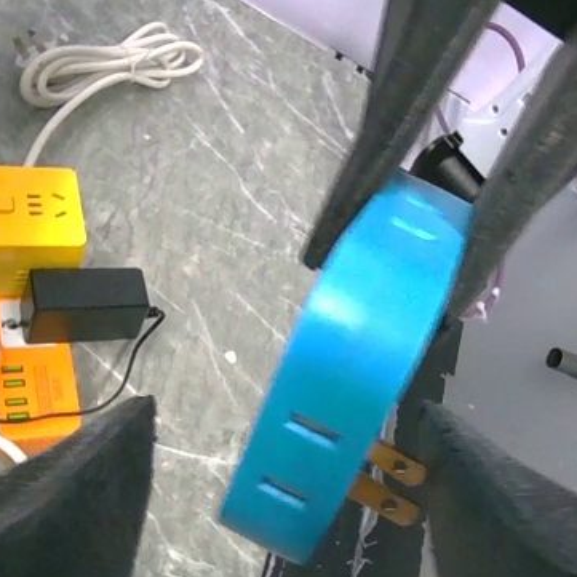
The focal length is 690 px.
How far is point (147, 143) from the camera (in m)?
0.603
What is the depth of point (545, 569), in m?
0.069
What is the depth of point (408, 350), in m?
0.087
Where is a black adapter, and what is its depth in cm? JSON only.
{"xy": [87, 304], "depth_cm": 41.9}
